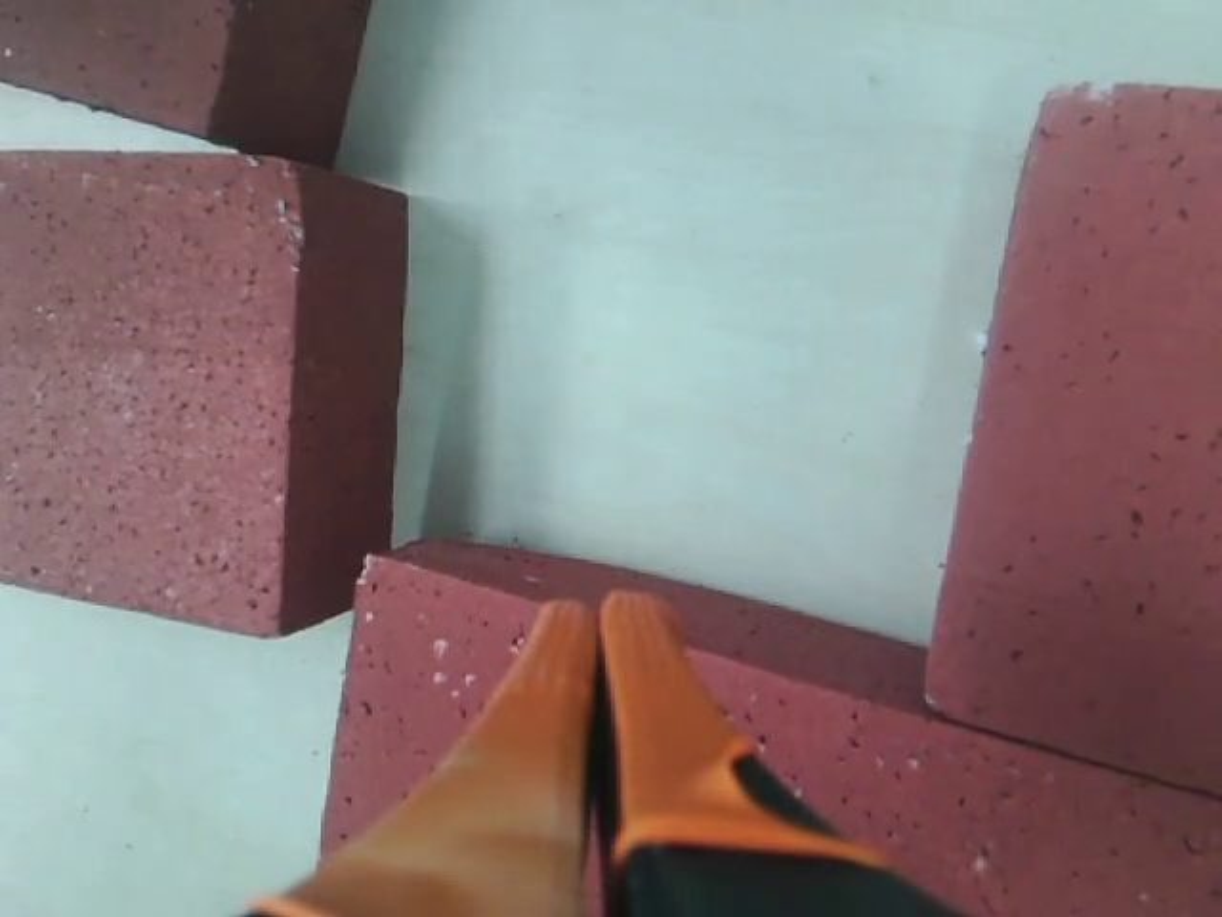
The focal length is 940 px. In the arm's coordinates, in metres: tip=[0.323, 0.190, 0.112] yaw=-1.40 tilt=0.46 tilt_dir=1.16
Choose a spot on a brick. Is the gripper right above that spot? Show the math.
Brick: at (201, 306)
Where the gripper would land: (789, 500)
Offset right in the image ≈ -0.138 m
Offset up in the image ≈ 0.045 m
Image right, in the arm's axes = (cos(yaw), sin(yaw)) = (cos(-1.40), sin(-1.40)) = (0.170, -0.985)
Image up, in the arm's axes = (-sin(yaw), cos(yaw)) = (0.985, 0.170)
Move = offset right * image right + offset up * image up = -0.138 * (0.170, -0.985) + 0.045 * (0.985, 0.170) = (0.021, 0.144) m
Goal = tip + move = (0.323, 0.190) + (0.021, 0.144) = (0.344, 0.334) m
Distance to move = sqrt(0.021^2 + 0.144^2) = 0.146 m
Lined up (within 0.02 m)? 0.146 >= 0.02, so no
